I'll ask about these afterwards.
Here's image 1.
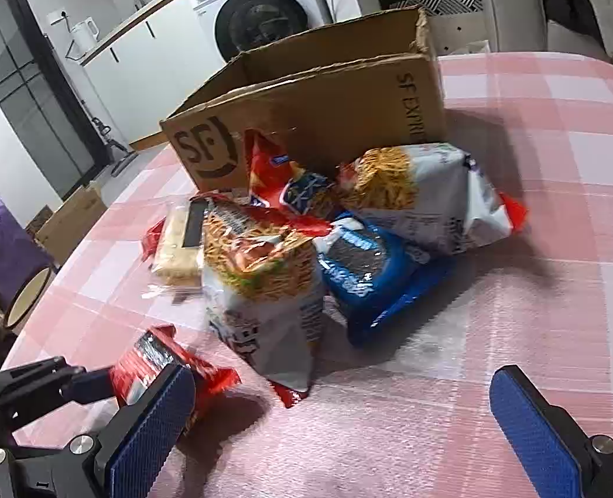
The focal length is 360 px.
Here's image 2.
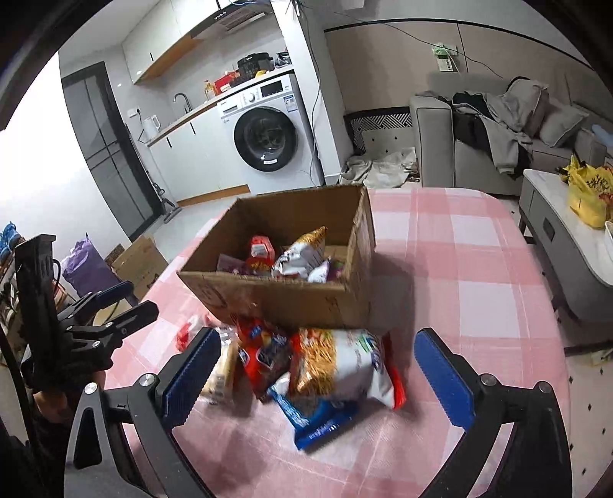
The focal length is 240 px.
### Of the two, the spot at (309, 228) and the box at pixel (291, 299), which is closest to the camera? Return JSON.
{"answer": "box at pixel (291, 299)"}

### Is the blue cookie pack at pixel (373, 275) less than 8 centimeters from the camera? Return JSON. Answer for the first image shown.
{"answer": false}

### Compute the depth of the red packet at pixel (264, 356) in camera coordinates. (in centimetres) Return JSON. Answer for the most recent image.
{"answer_cm": 23.0}

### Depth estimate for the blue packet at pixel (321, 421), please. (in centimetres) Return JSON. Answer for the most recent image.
{"answer_cm": 19.5}

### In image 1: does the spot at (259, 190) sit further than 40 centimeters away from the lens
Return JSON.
{"answer": false}

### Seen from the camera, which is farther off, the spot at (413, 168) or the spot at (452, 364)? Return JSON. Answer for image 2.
{"answer": "spot at (413, 168)"}

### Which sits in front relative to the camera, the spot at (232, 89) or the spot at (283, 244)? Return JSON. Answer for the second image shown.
{"answer": "spot at (283, 244)"}

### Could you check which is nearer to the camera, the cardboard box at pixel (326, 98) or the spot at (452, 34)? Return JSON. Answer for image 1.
{"answer": "cardboard box at pixel (326, 98)"}

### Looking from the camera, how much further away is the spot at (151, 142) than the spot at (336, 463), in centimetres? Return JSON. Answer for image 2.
{"answer_cm": 199.5}

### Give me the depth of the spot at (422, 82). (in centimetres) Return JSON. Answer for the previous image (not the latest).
{"answer_cm": 19.5}

